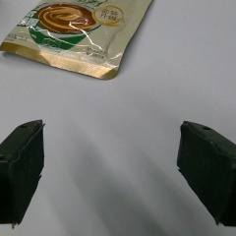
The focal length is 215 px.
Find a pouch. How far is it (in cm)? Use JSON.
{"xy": [79, 33], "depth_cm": 18.1}
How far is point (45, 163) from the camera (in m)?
0.14
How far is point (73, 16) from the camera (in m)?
0.19
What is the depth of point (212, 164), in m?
0.07
